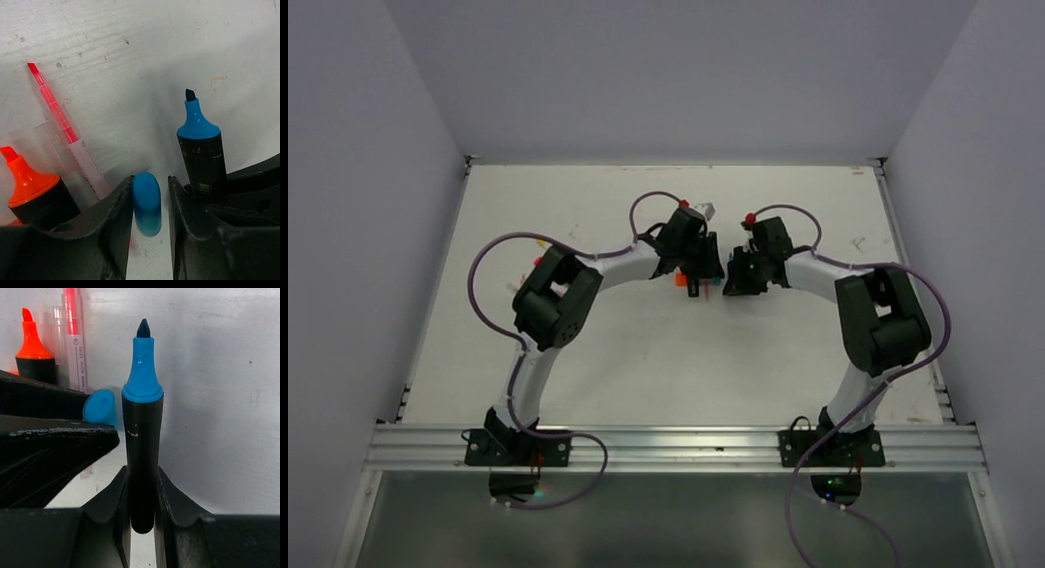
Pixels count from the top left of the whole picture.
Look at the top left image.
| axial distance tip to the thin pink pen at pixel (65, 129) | 1cm |
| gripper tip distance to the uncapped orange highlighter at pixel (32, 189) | 7cm |
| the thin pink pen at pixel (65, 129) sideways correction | 5cm left |
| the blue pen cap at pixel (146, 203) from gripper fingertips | 3cm |
